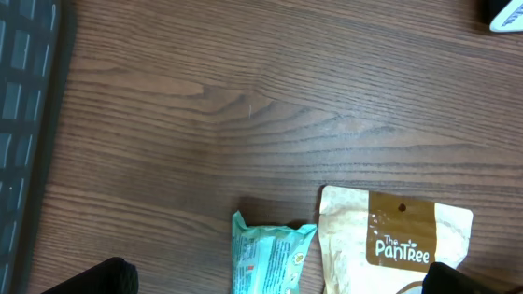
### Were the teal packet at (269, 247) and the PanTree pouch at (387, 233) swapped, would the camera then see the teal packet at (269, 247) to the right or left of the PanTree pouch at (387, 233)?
Right

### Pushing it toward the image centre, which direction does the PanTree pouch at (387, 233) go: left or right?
Left

